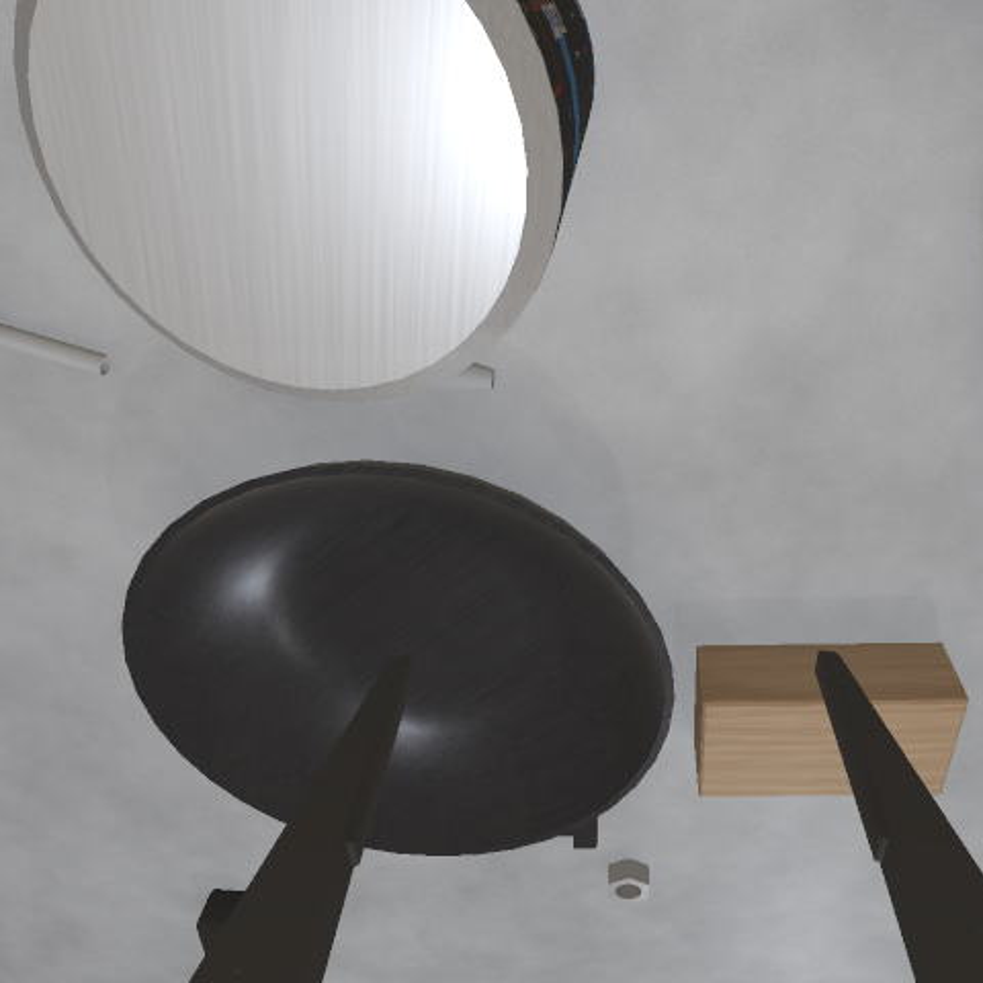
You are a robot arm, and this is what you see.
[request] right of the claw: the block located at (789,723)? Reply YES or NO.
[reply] YES
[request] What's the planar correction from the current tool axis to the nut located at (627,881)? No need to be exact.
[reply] 1 cm right, 25 cm down
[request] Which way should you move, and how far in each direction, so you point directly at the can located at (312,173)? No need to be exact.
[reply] 4 cm left, 8 cm up
